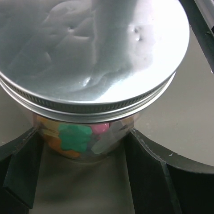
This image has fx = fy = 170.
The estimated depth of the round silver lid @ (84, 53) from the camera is 0.061m.
